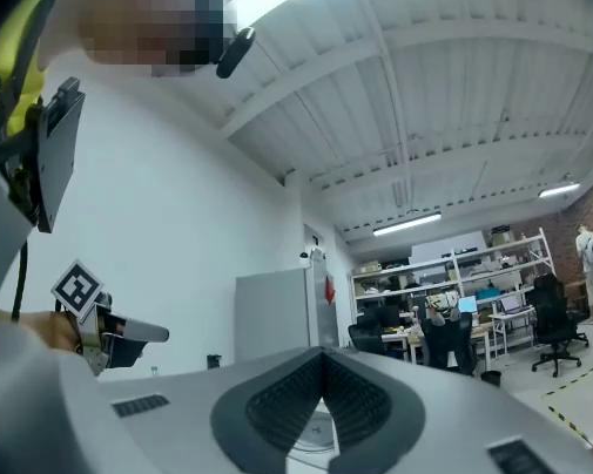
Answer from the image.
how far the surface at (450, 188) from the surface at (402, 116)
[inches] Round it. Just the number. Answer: 77
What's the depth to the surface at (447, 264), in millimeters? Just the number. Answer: 2544
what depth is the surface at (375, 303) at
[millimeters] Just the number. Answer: 3439
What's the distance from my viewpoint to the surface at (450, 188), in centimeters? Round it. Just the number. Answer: 226
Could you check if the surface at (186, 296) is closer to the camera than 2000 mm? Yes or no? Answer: yes
